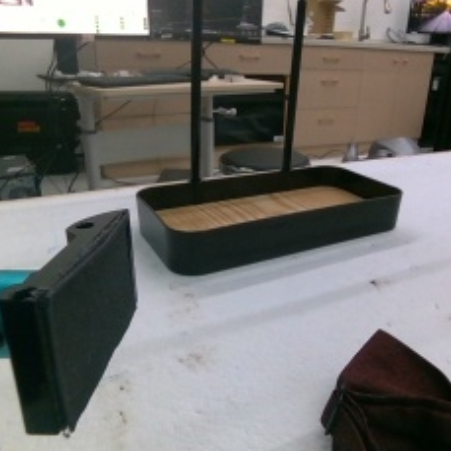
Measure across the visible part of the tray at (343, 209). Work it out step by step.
Physical size ≈ 20.0 cm
Edge pixels: (143, 235), (399, 200)
Apparent size = √((399 − 143)² + (235 − 200)²) = 258 px
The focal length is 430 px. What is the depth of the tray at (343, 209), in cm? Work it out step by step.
Distance = focal length × physical size ÷ apparent size = 430 × 20.0 ÷ 258 = 33.3 cm
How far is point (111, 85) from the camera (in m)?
1.39
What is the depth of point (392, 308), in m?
0.25
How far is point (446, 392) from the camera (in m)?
0.16
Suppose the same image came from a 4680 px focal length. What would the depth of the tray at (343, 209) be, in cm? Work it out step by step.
Distance = focal length × physical size ÷ apparent size = 4680 × 20.0 ÷ 258 = 362.8 cm
